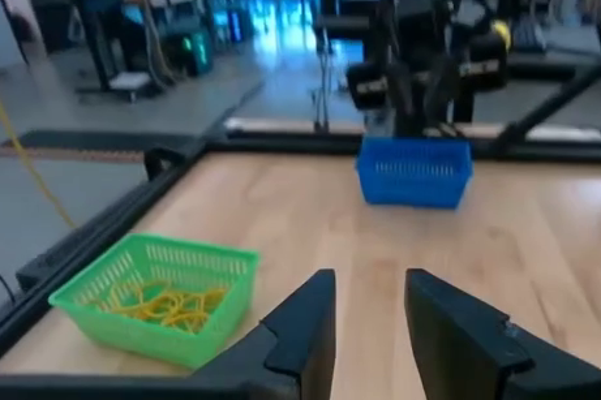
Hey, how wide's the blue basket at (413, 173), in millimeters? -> about 144 mm
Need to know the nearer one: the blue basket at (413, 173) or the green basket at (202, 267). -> the green basket
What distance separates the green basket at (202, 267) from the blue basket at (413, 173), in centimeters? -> about 28.7 cm
